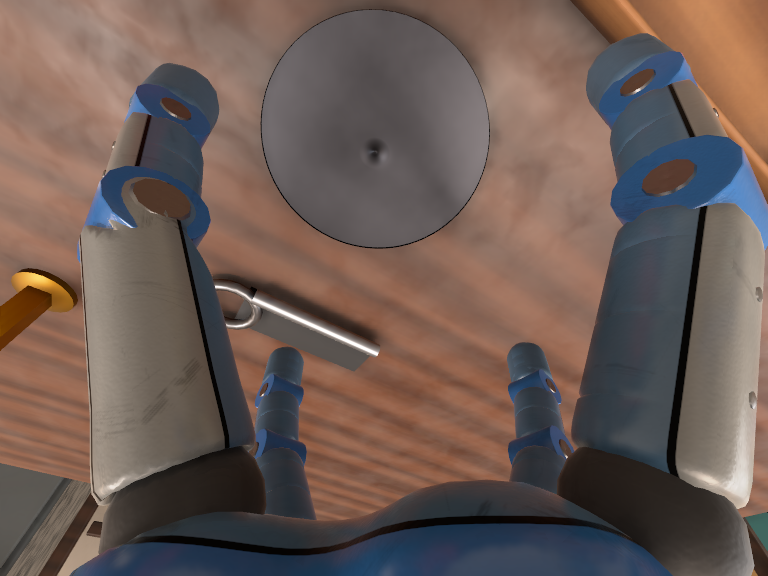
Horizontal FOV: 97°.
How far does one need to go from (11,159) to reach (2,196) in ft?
0.115

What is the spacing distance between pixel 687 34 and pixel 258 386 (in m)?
0.407

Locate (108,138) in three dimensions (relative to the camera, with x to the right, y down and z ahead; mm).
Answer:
(-162, -88, 201)

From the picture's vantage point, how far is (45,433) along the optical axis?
1.494 ft

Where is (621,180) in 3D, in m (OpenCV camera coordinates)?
(0.044, -0.020, 0.063)

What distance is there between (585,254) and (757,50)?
123 mm

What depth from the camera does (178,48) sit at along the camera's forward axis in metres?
0.171

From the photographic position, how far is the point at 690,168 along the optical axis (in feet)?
0.175

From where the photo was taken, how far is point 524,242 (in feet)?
0.771

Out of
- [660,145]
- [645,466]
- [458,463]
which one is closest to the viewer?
[645,466]

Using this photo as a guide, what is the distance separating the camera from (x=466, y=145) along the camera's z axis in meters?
0.190

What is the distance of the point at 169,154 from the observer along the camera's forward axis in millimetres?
70

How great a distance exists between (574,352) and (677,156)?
28.9 centimetres

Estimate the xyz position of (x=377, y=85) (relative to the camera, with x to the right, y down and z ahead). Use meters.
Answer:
(-0.003, -0.103, 0.173)

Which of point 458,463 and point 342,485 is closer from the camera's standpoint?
point 458,463

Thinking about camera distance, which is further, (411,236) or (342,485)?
(342,485)

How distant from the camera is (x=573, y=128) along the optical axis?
0.187 metres

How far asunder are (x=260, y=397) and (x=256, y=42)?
17.1 centimetres

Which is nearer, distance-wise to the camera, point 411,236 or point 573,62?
point 573,62

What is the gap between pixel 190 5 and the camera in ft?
0.524

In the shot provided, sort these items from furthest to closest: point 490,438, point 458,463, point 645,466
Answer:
1. point 458,463
2. point 490,438
3. point 645,466

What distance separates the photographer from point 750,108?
0.573 feet

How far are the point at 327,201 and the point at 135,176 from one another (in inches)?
6.23
